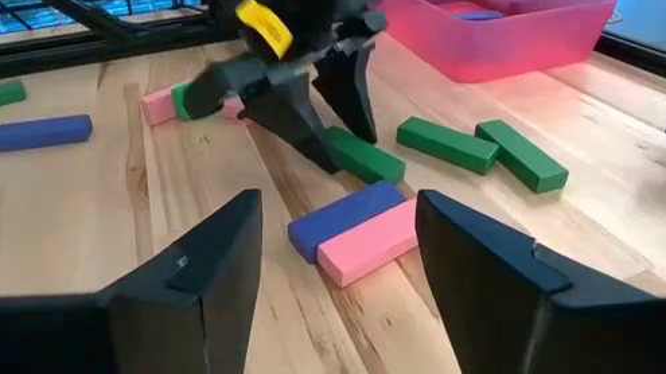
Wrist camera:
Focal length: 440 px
With y pointing up, when moving the mouse from the blue block at [322, 225] to the green block at [522, 158], is the vertical offset positive or negative?
(a) positive
(b) negative
=> (a) positive
If tape were laid horizontally from the left edge of the picture, which would it reach using less tape, the blue block at [322, 225] or the green block at [522, 158]?
(a) the green block
(b) the blue block
=> (b) the blue block
Using clock directions with 12 straight ahead, is the green block at [522, 158] nearer 9 o'clock or 3 o'clock for someone in front of the camera facing it?
(a) 9 o'clock
(b) 3 o'clock
=> (a) 9 o'clock
Counting pixel rows from the top of the image, which of the green block at [522, 158] or the pink block at [376, 241] has the lower row index?
(a) the pink block
(b) the green block
=> (b) the green block
